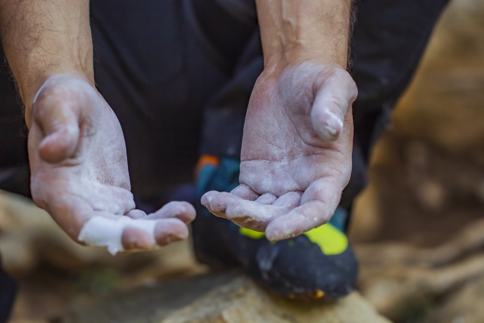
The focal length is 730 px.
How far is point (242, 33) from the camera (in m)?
0.766
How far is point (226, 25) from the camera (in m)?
0.758
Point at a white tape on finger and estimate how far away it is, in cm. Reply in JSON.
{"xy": [111, 231], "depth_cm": 51.4}
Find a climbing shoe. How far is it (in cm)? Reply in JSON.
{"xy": [277, 259], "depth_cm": 70.6}
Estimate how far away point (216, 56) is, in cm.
79.8
